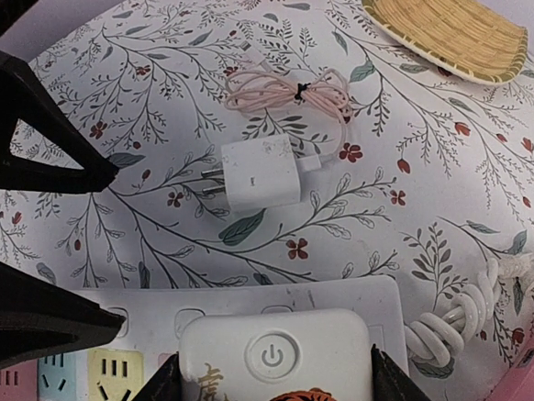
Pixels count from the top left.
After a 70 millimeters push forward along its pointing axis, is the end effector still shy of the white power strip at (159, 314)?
No

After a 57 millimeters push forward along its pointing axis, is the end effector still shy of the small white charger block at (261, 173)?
Yes

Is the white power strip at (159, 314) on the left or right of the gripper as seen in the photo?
Left

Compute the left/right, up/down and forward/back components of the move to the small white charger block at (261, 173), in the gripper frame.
Left: 9 millimeters / up: 31 millimeters / forward: 105 millimeters

